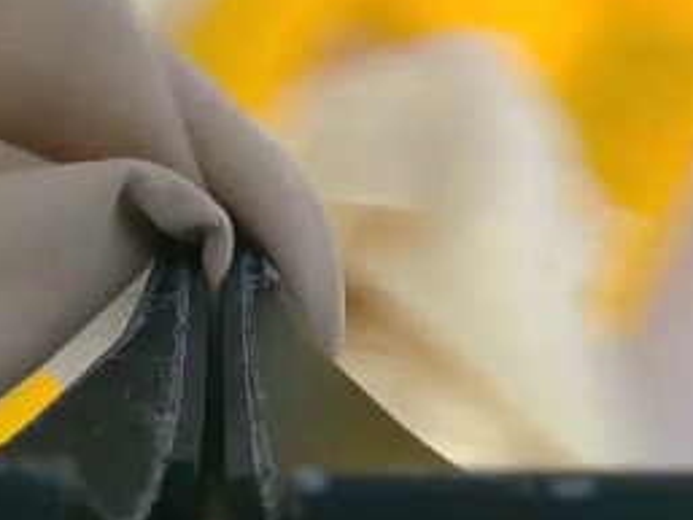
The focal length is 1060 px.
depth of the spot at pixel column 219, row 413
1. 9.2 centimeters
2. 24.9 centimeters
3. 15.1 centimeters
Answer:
1
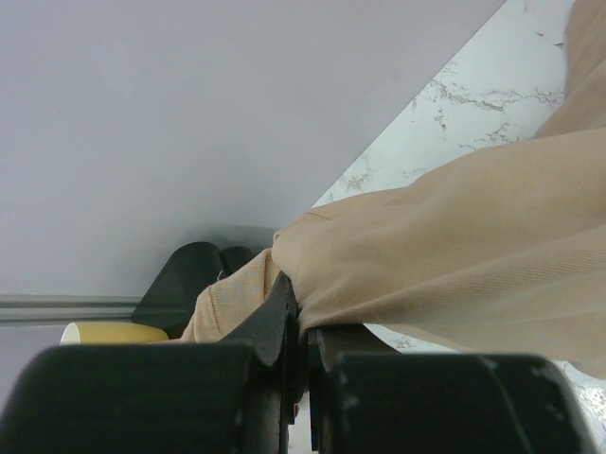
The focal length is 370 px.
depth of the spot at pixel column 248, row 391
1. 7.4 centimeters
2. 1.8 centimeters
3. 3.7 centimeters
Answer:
3
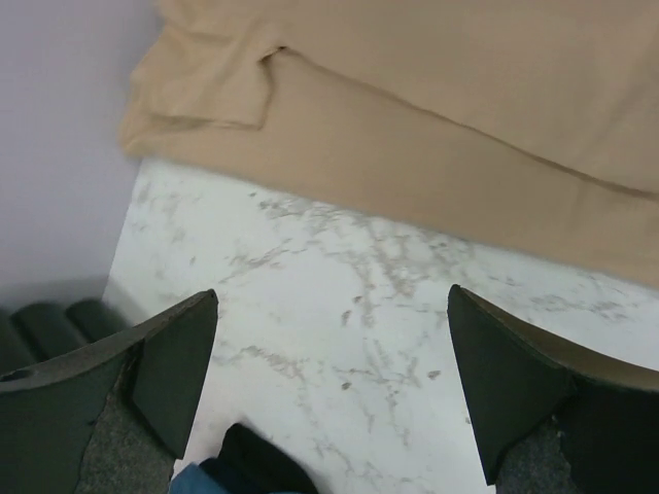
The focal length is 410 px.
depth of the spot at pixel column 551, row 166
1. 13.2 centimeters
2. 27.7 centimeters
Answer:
2
